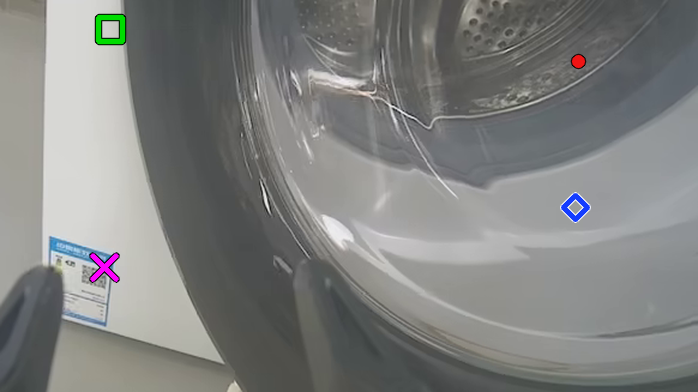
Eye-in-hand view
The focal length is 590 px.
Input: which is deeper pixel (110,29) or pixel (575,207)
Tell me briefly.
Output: I think pixel (575,207).
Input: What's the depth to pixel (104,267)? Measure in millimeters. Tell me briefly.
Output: Looks like 523 millimetres.
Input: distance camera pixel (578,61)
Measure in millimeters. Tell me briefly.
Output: Its depth is about 459 millimetres.
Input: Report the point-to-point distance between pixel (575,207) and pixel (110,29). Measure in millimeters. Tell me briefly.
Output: About 366 millimetres.
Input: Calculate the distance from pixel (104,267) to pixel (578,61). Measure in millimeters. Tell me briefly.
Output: It's about 418 millimetres.
